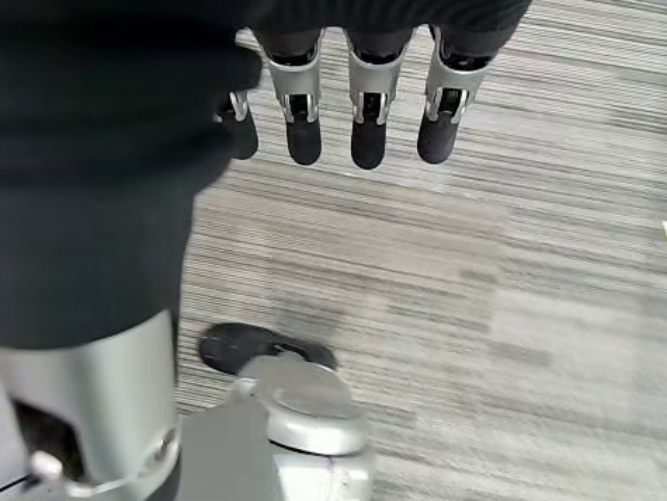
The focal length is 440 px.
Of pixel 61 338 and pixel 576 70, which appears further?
pixel 576 70

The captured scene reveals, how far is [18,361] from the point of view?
65 millimetres

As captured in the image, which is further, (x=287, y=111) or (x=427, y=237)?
(x=427, y=237)

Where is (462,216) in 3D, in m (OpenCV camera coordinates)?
(0.186, -0.049, 0.631)

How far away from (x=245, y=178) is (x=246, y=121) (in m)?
0.51

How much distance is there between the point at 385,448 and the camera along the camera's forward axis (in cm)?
59.2

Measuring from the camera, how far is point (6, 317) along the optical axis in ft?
0.20

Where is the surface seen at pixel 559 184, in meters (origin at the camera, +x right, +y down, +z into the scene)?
(0.328, -0.096, 0.636)

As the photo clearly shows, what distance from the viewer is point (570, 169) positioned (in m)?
0.64

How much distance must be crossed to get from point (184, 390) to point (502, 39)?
1.991ft

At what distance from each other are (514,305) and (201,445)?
49.0 cm

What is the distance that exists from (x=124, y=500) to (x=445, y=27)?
11.3cm

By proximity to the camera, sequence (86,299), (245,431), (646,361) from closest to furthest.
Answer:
1. (86,299)
2. (245,431)
3. (646,361)

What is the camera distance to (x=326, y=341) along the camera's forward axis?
611 millimetres

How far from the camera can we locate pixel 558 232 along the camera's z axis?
62.6 cm

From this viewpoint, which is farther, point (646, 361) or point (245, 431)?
point (646, 361)

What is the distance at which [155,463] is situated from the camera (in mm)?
82

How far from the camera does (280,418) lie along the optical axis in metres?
0.29

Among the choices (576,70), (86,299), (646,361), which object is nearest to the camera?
(86,299)

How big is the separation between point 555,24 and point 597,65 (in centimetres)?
8.9

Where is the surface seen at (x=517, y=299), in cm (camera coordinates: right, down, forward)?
(25.7, 6.8, 61.4)

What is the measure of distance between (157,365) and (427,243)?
0.58 m

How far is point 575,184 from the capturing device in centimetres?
63.5
